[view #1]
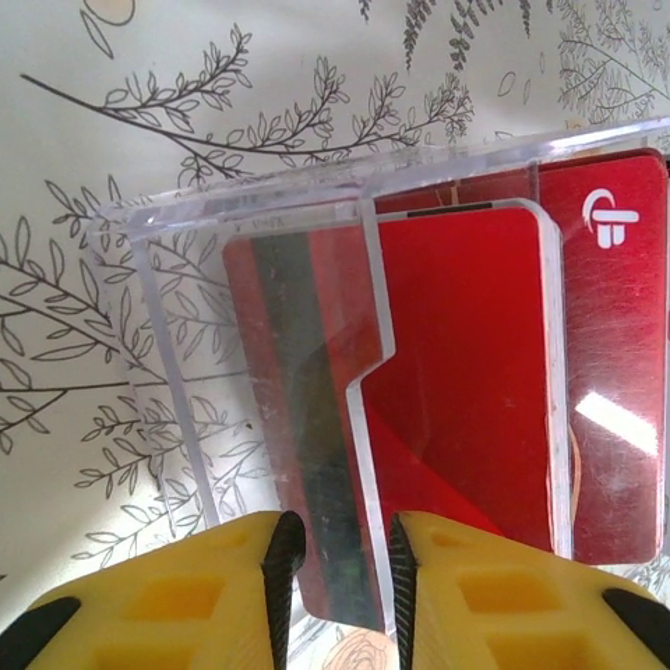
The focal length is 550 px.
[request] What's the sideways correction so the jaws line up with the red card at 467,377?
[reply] 20 mm right
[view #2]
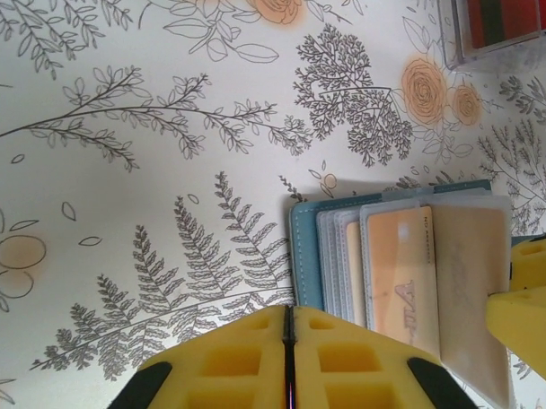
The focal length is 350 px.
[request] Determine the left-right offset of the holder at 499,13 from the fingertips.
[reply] 128 mm right
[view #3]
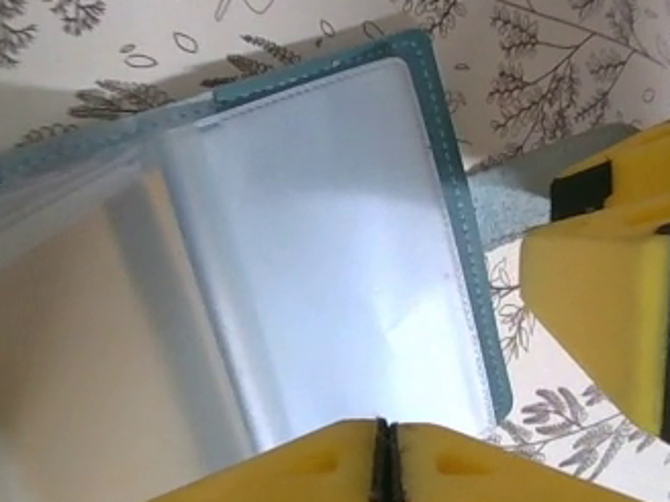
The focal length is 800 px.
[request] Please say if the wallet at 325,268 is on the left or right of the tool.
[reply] Left
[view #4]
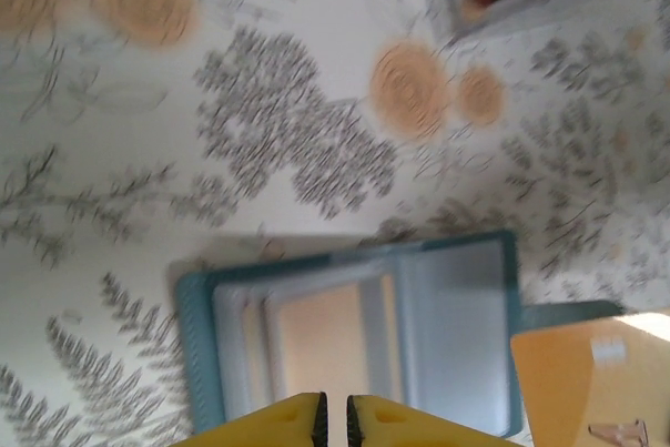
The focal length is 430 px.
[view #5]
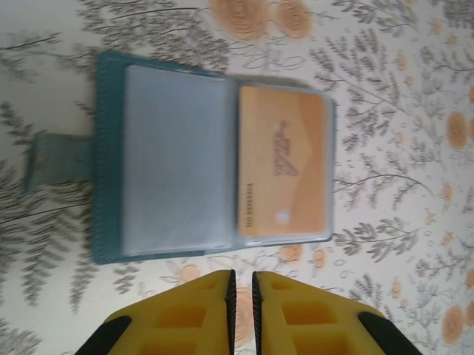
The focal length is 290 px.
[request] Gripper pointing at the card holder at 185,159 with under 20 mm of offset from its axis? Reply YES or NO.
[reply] NO
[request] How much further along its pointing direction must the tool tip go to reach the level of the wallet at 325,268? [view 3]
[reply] Approximately 82 mm
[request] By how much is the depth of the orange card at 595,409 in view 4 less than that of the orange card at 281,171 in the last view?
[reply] 39 mm
